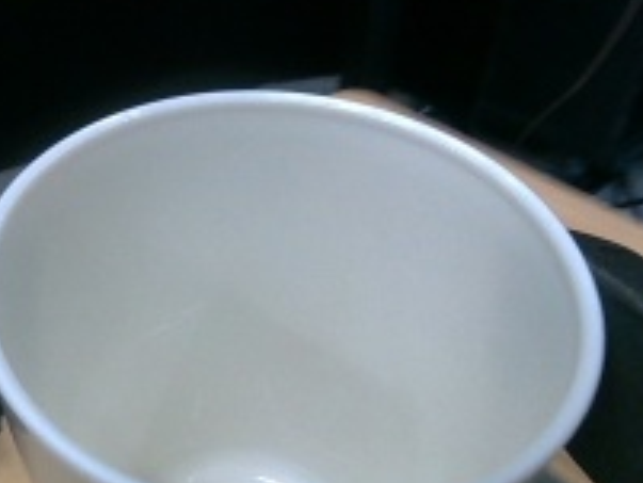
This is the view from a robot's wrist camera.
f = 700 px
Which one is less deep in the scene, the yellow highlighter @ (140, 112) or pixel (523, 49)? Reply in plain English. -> The camera can't see the yellow highlighter from here.
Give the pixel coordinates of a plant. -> This image doesn't seem to have a plant in it.
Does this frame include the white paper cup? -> yep
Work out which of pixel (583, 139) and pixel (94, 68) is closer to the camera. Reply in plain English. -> Pixel (94, 68) is the nearer one.
